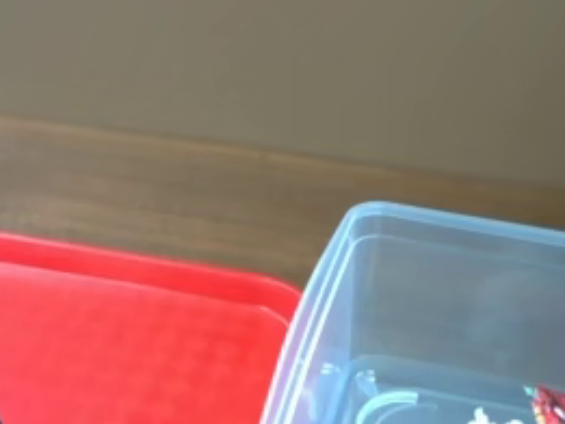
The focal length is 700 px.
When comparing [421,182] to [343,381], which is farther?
[421,182]

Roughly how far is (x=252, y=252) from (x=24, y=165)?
8.49 inches

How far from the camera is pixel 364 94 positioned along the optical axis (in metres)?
0.592

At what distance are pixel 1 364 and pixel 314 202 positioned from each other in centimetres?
26.3

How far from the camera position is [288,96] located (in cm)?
60.7

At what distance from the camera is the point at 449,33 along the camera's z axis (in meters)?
0.553

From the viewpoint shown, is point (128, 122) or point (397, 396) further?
point (128, 122)

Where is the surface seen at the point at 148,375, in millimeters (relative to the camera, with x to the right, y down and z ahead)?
(-68, 83, 371)

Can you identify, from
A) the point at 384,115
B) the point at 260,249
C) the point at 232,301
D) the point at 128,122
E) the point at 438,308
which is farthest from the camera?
the point at 128,122

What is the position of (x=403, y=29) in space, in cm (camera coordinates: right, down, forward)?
(9.9, -14.9, 55.9)

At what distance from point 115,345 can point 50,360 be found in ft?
0.108

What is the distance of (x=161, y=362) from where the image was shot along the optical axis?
0.379 meters

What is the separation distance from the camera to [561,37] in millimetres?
537

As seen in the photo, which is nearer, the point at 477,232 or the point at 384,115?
the point at 477,232

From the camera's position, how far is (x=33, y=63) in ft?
2.103

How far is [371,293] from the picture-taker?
34.8 cm

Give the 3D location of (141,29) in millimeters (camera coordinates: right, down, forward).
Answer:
(-119, -157, 605)

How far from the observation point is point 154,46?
610 millimetres

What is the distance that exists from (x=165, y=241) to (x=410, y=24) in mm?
259

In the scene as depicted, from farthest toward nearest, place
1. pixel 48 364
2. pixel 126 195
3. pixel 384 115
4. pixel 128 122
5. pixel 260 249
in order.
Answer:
pixel 128 122 > pixel 384 115 > pixel 126 195 > pixel 260 249 > pixel 48 364

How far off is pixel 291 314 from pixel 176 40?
0.973 feet

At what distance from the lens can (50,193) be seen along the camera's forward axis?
1.771 ft

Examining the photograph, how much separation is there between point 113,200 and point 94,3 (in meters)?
0.183
